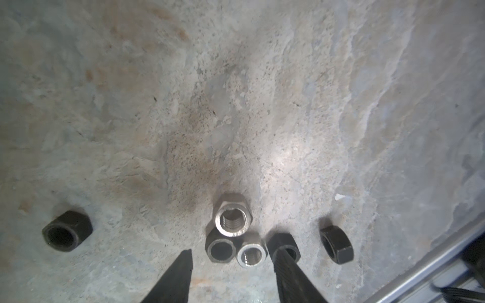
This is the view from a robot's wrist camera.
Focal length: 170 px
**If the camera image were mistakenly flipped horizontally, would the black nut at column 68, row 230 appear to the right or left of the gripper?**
right

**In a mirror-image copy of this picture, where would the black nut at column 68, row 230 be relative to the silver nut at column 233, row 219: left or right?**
right

